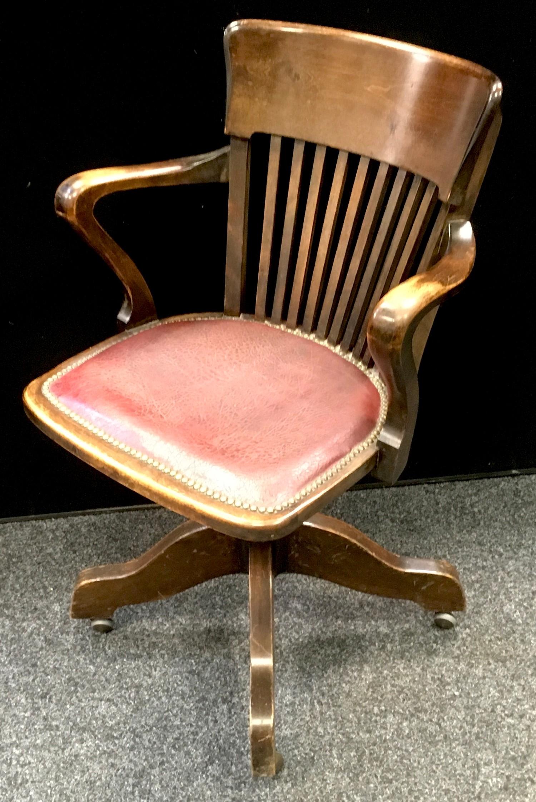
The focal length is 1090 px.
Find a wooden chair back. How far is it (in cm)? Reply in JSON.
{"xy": [345, 169], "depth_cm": 140.8}
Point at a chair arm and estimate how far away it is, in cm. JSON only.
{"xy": [400, 337], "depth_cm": 117.5}
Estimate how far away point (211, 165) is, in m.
1.465
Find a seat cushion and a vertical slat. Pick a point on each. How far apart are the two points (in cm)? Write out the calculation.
Seat cushion: at (226, 406), depth ~ 132.0 cm
Vertical slat: at (343, 245), depth ~ 143.5 cm
Difference in the image plane ~ 26.1 cm
Depth difference = 143.5 - 132.0 = 11.5 cm
Straight-line distance = sqrt(difference in the image plane**2 + depth difference**2) = sqrt(26.1**2 + 11.5**2) = 28.5 cm
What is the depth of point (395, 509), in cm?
183.6
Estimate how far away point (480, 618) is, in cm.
162.4
